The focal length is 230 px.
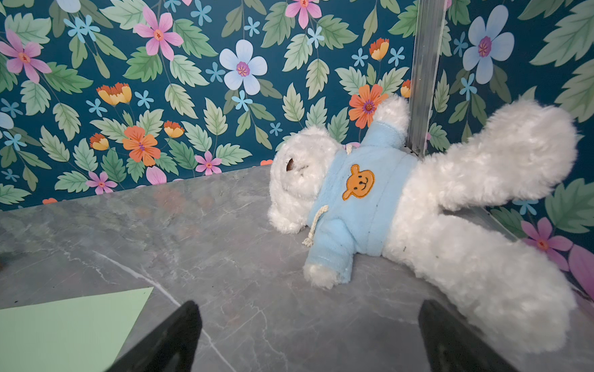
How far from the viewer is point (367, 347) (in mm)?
192

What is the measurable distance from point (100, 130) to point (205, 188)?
0.242 meters

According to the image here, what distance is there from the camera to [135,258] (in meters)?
0.329

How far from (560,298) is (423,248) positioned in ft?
0.276

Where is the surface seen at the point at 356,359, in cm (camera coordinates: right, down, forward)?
(5.0, 13.4, 18.7)

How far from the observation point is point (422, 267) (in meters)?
0.201

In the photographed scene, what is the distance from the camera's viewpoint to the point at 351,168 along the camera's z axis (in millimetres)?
249

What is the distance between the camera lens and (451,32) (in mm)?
367

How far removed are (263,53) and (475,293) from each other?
0.434 m

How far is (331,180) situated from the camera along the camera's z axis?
25.9 centimetres

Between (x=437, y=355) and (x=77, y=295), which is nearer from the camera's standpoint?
(x=437, y=355)

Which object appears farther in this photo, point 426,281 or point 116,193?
point 116,193

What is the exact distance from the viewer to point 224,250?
31.2 cm

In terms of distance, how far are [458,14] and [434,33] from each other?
4.1cm

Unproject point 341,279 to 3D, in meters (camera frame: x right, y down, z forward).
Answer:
(0.047, 0.091, 0.236)

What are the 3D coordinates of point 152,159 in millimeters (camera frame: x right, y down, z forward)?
(-312, -53, 498)

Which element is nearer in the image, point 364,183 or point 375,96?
point 364,183

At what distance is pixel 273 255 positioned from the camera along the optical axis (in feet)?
0.960

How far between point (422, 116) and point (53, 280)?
0.651m

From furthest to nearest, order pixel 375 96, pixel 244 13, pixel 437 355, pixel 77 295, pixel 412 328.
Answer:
1. pixel 375 96
2. pixel 244 13
3. pixel 77 295
4. pixel 412 328
5. pixel 437 355

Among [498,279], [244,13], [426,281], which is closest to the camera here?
[498,279]

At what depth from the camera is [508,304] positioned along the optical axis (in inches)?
5.95

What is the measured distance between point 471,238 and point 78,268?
1.578 ft
